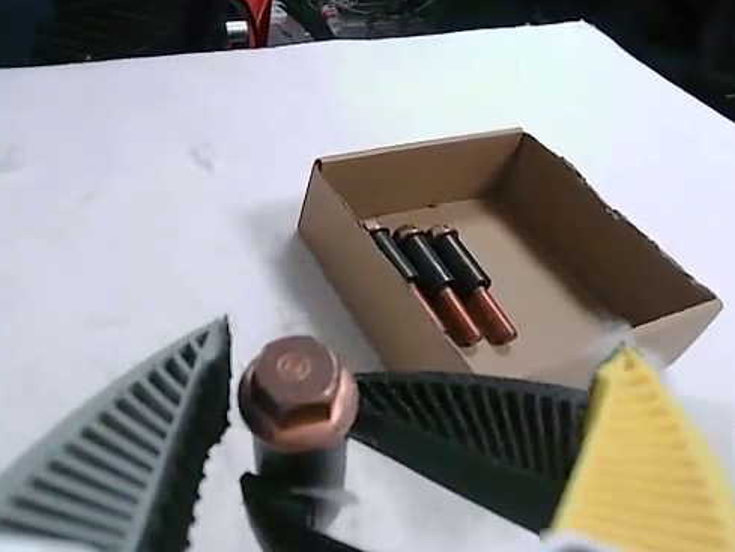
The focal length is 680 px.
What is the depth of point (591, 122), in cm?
54.3
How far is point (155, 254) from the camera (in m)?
0.351
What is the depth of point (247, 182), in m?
0.409
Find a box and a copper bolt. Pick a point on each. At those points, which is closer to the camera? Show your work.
Box: at (573, 269), depth ≈ 39.5 cm
Copper bolt: at (296, 390), depth ≈ 10.8 cm
Compare the depths: 10.8 < 39.5
Closer to the camera: copper bolt
